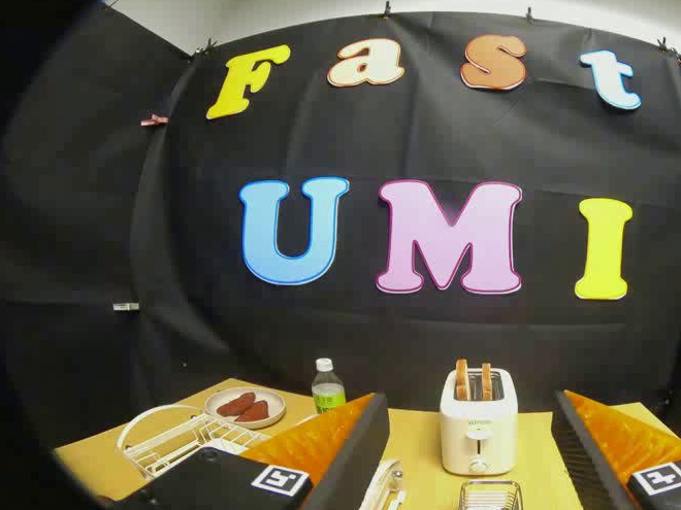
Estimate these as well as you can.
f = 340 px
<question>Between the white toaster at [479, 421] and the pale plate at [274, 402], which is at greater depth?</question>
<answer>pale plate</answer>
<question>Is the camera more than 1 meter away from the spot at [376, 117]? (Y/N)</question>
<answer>N.</answer>
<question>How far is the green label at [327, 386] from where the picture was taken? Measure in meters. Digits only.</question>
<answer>0.568</answer>
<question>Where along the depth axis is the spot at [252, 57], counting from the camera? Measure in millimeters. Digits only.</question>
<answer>1019</answer>
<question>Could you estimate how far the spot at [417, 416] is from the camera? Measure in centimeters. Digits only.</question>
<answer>68.2</answer>
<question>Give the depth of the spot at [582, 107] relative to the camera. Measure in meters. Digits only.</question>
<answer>0.674</answer>
